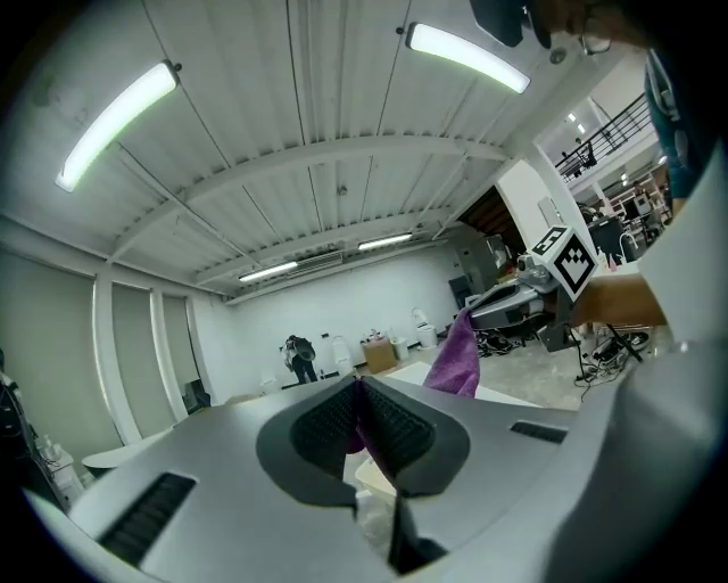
Input: In this photo, does pixel column 214, row 364 lie less than 600 cm from the point the shot was taken from? (yes/no)
Output: Yes
Input: In this photo, does pixel column 452, row 211 lie less than 900 cm from the point the shot was taken from? (yes/no)
Output: Yes
Input: In this photo, does pixel column 341, row 223 lie less than 200 cm from the point the shot was taken from? (yes/no)
Output: No
